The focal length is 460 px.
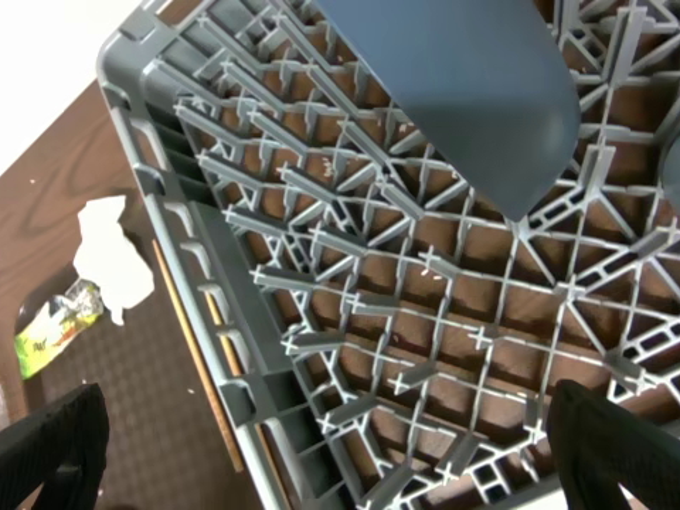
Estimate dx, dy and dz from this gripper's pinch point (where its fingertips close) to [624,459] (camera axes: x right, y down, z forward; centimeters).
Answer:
(5.0, 0.0, -1.7)

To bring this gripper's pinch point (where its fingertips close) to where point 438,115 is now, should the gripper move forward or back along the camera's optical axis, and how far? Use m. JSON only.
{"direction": "forward", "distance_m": 0.048}

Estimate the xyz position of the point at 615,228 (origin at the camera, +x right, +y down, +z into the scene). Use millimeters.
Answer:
(177, -17, 298)

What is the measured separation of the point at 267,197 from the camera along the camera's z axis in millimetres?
417

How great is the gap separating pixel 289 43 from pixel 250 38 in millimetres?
42

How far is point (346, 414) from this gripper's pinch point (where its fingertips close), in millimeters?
226

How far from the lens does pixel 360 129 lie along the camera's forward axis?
357 millimetres

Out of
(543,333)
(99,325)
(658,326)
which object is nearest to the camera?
(658,326)

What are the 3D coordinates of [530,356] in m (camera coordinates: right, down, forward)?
(0.131, 0.070, 0.318)

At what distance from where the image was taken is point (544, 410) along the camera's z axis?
0.298 m

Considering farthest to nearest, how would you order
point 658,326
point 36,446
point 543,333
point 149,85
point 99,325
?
point 99,325
point 149,85
point 543,333
point 658,326
point 36,446

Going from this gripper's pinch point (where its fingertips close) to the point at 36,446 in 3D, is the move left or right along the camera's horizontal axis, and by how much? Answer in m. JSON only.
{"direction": "left", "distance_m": 0.043}

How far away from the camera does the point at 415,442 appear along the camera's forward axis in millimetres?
339

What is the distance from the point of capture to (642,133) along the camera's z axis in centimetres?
29.3

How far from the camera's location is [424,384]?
33.4cm

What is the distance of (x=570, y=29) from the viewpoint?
1.045 ft

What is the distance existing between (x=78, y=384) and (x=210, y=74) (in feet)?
1.179

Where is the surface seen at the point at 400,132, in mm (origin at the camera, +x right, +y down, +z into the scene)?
(48, -98, 369)

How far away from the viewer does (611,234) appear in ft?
0.980

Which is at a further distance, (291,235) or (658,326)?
(291,235)

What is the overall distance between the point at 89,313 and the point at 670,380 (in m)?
0.508

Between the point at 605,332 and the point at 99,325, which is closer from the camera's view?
the point at 605,332

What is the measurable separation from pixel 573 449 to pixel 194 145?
0.429 m

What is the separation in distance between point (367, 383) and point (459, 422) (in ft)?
0.245

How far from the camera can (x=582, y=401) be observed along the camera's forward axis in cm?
8.8

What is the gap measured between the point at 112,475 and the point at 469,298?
39.4 centimetres

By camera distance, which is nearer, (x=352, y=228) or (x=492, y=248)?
(x=492, y=248)
